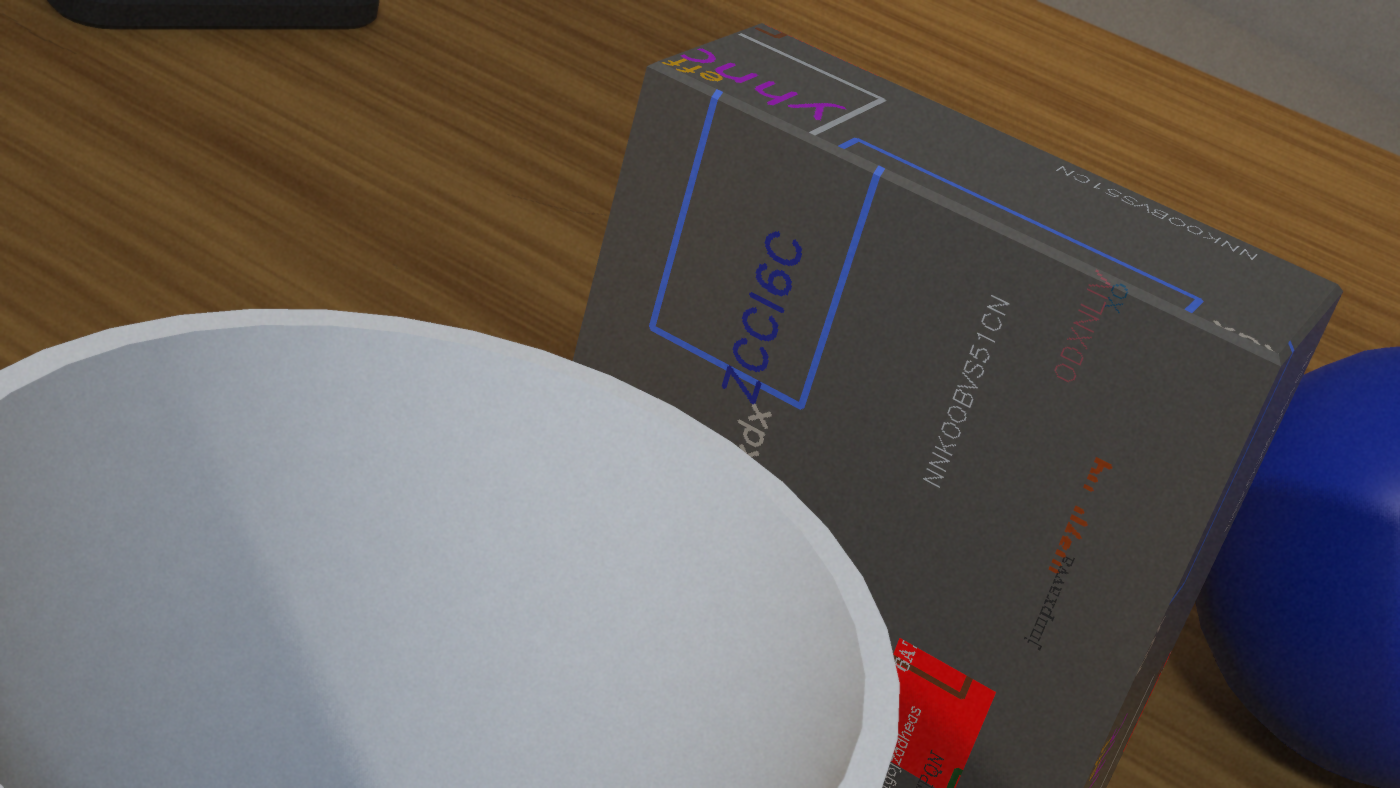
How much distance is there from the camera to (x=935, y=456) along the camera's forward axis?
0.729 feet

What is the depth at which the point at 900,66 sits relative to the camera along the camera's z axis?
52.3 cm

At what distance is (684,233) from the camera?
0.753 feet

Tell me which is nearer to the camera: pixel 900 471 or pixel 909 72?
pixel 900 471

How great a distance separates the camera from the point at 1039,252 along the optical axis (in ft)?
0.680

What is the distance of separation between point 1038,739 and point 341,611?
0.083 meters

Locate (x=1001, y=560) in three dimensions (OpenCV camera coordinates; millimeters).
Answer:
(35, 19, 222)

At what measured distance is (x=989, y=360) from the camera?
215 mm

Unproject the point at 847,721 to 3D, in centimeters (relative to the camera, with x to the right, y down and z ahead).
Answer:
(1.2, 2.7, 16.2)

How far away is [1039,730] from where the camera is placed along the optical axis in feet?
0.746

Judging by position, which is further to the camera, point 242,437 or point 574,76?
point 574,76

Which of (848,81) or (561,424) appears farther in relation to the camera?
(848,81)

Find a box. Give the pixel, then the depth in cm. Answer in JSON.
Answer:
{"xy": [954, 382], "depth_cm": 21.8}

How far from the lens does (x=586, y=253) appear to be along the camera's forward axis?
383 millimetres

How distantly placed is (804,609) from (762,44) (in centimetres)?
8.7

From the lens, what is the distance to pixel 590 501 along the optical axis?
195 mm

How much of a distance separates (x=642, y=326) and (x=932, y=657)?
0.174ft

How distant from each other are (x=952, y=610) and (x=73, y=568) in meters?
0.100
